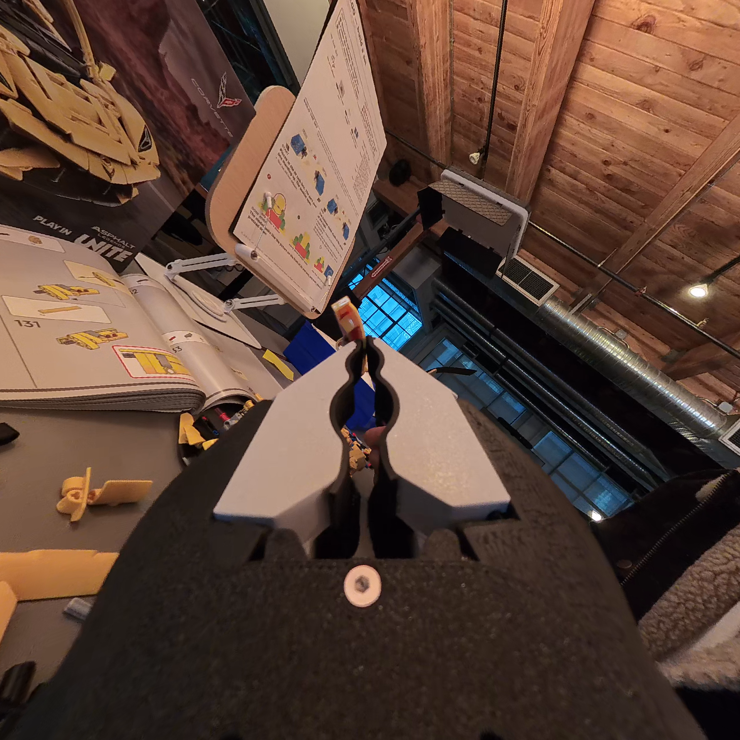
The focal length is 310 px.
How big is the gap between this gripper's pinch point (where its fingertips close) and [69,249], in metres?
0.31

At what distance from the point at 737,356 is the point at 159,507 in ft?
12.21

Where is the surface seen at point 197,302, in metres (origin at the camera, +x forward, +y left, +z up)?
(0.528, 0.294, 0.114)

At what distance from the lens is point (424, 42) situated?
2738 millimetres

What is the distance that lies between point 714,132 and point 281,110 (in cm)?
308.2

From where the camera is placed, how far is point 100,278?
27.7cm

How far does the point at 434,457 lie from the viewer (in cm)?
7.7

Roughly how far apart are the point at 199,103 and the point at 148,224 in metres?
0.14

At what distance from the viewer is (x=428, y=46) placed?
277.9 centimetres

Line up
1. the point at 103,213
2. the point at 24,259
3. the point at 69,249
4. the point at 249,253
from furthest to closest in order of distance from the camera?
the point at 249,253 > the point at 103,213 > the point at 69,249 > the point at 24,259

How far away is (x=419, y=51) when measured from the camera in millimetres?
2763

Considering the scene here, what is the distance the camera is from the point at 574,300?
3.77 meters

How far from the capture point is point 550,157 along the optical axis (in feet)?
9.87

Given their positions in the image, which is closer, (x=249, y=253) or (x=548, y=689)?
(x=548, y=689)

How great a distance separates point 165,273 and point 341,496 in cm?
57.8

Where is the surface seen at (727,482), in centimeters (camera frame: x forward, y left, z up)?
(29.0, -33.3, -10.5)

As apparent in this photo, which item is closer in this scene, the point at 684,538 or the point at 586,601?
the point at 586,601

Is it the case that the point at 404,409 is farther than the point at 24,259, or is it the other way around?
the point at 24,259

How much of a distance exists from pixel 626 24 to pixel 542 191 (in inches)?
58.11

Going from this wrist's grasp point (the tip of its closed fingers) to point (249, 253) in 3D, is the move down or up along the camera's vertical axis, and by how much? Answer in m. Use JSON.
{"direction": "up", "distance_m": 0.148}

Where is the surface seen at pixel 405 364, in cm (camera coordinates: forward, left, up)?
(11.4, -1.3, 0.2)

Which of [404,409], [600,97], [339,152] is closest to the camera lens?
[404,409]

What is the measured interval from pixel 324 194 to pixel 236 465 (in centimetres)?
59.4

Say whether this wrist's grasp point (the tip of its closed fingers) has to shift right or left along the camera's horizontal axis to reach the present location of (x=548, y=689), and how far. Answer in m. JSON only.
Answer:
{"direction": "right", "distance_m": 0.023}

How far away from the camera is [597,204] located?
3.00 m

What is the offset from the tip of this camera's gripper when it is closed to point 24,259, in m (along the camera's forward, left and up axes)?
(0.084, 0.264, 0.070)

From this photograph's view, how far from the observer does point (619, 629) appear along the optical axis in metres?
0.05
